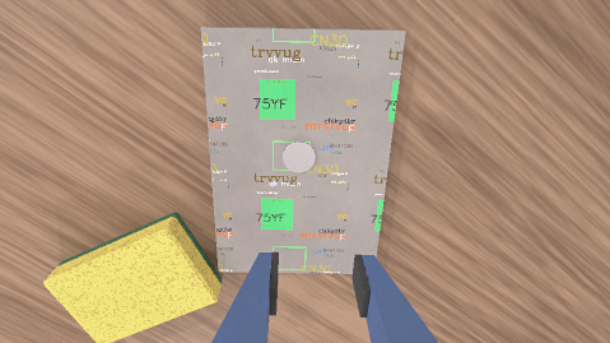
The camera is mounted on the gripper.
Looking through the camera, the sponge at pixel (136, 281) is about 11 inches away.
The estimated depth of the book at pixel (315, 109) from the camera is 10 inches.
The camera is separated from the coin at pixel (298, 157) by 10 inches.
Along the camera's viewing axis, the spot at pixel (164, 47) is 9 inches out.
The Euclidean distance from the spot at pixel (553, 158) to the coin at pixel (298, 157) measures 7 inches.
